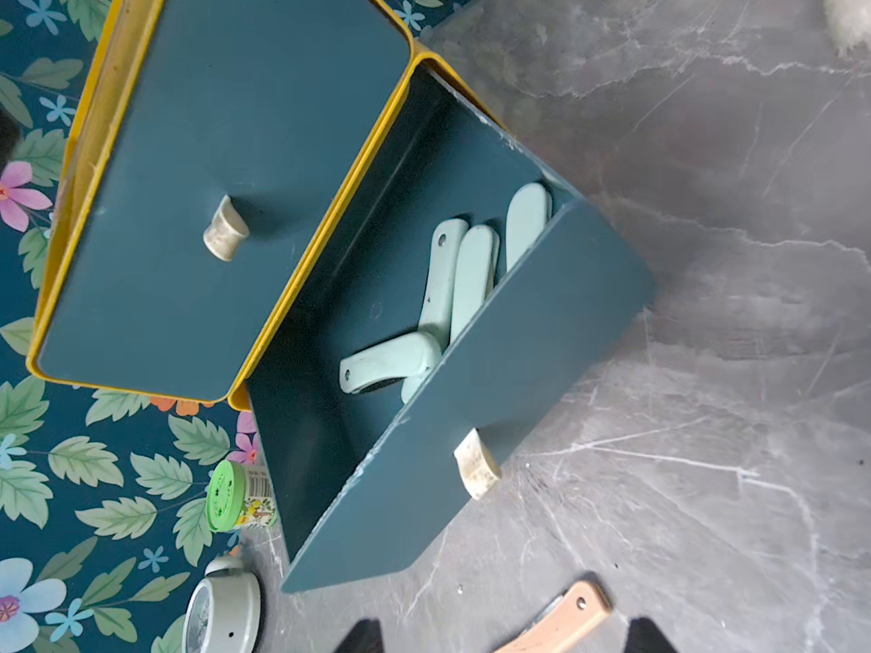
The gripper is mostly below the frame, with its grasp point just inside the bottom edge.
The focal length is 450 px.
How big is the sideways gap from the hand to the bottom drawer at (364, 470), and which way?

Left 4.6 cm.

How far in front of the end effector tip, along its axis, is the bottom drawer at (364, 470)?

6.9 cm.

